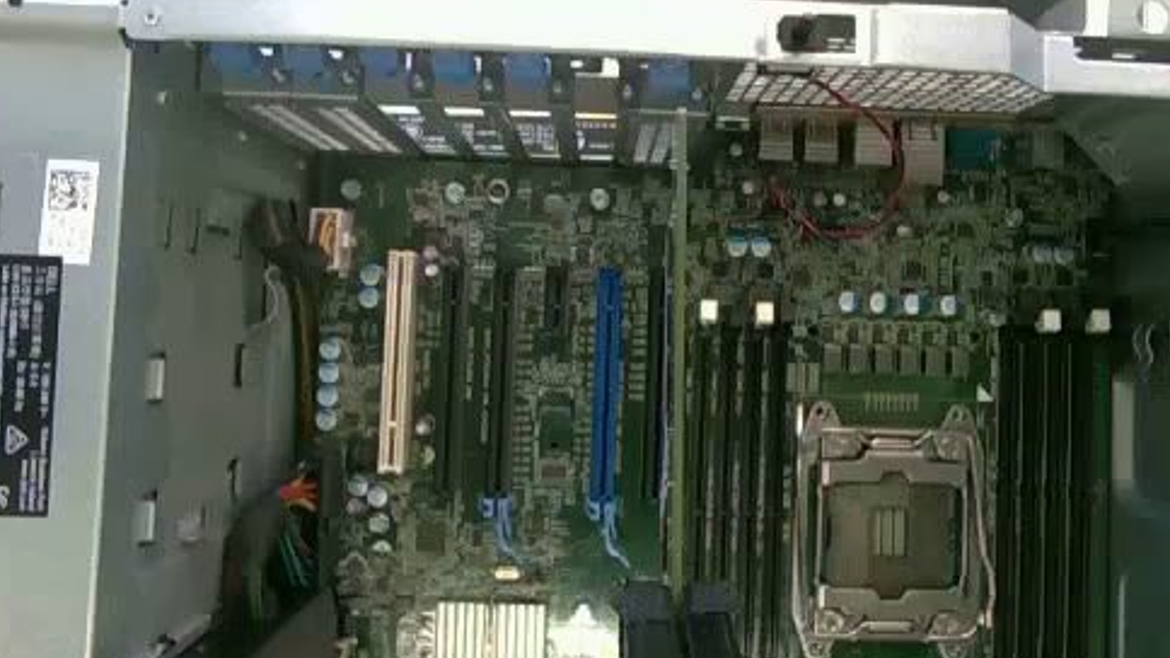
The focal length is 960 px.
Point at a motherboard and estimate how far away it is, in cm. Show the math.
Position in the image: (782, 366)
Endpoints: (318, 427), (1106, 433)
Apparent size = √((1106 - 318)² + (433 - 427)²) = 788 px
Real size ≈ 31.7 cm
Depth = focal length × real size / apparent size = 960 × 31.7 / 788 = 38.6 cm
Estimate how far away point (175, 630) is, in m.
0.27
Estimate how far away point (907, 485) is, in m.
0.38
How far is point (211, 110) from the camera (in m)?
0.29
